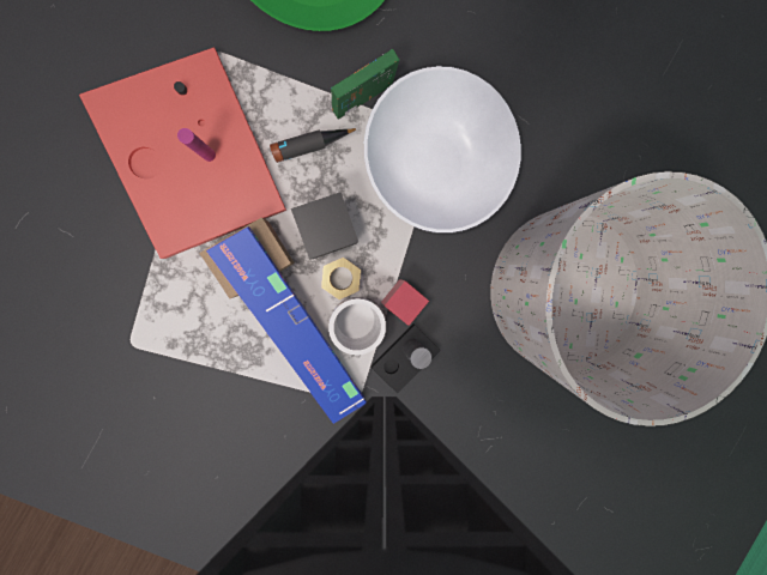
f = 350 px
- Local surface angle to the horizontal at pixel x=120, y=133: 0°
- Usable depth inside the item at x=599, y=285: 12.5 cm
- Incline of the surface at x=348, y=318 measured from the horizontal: 0°
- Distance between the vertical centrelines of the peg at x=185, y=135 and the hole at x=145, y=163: 6.0 cm
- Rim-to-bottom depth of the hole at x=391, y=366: 0.6 cm
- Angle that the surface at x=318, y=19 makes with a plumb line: 71°
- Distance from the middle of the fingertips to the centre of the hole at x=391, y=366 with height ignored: 6.5 cm
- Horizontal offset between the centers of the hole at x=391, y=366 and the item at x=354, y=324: 6.6 cm
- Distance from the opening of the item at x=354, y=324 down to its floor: 4.3 cm
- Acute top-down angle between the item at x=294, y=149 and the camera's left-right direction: 18°
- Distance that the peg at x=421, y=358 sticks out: 4.2 cm
